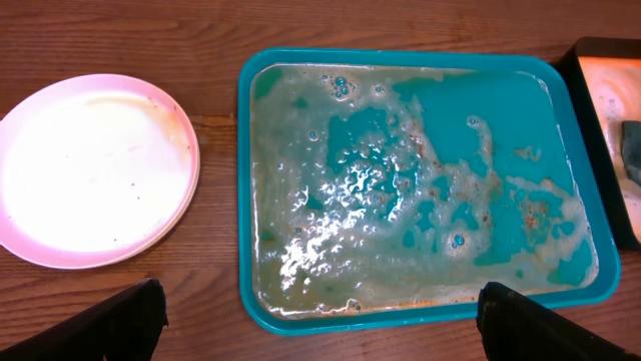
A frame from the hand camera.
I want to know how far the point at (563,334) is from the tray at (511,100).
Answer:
41.8 cm
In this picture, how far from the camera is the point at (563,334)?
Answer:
6.5 cm
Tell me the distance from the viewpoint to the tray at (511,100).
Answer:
41.1 cm
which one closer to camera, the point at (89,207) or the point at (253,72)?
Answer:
the point at (89,207)
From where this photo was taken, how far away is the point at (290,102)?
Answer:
36.4 cm
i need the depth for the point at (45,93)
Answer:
30.2 cm
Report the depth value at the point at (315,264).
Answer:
32.1 cm
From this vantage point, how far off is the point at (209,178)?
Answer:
33.1 cm
